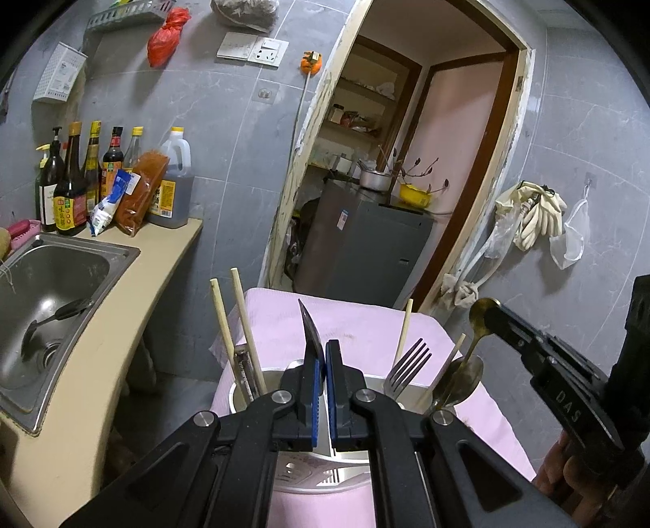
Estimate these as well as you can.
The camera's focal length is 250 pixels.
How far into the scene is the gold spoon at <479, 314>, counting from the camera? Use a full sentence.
From the look of it, the gold spoon at <479, 314> is 6.2in from the camera.
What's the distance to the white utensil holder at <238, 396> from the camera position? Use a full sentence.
The distance from the camera to the white utensil holder at <238, 396> is 5.6in.
